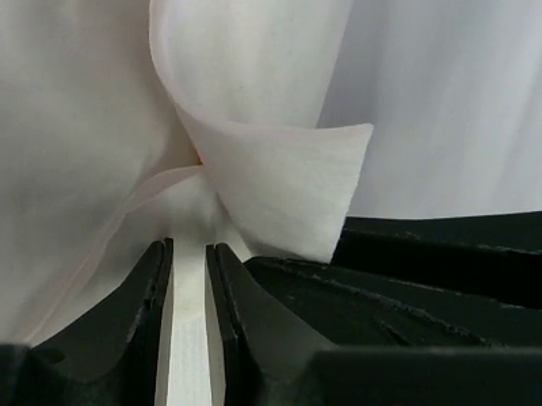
1. At what distance from the camera does the paper napkin @ (266, 42) appear?
(A) 13.4 in
(B) 5.4 in
(C) 21.0 in
(D) 8.5 in
(B) 5.4 in
2. Is the paper napkin @ (266, 42) left or right of the gripper, and by how much?
(A) right by 0.8 in
(B) left by 0.8 in
(A) right by 0.8 in
